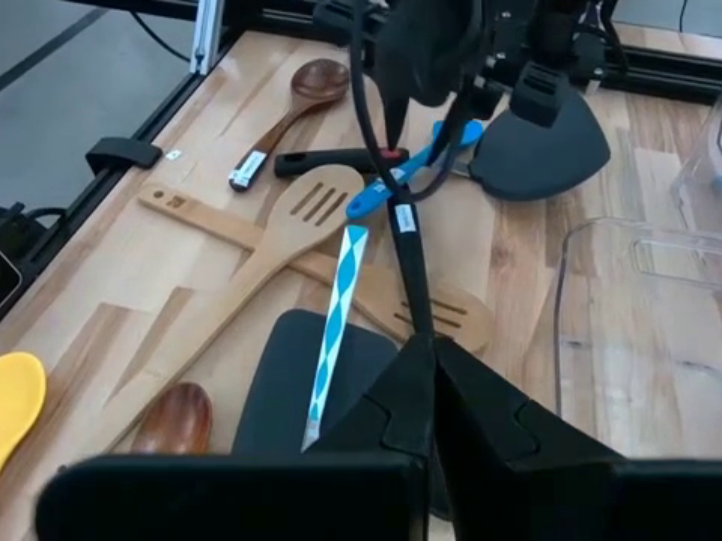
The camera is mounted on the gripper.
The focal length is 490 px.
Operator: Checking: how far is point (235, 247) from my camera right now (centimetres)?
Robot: Approximately 38.5 centimetres.
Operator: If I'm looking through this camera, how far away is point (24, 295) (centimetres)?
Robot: Point (24, 295) sits about 35.2 centimetres away.
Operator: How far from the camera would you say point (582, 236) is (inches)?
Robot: Its depth is about 15.8 inches.
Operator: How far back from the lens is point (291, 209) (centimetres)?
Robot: Close to 39.2 centimetres.
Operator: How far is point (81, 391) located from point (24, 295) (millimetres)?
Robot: Just about 96 millimetres.
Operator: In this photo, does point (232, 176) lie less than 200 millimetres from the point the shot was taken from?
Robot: No.
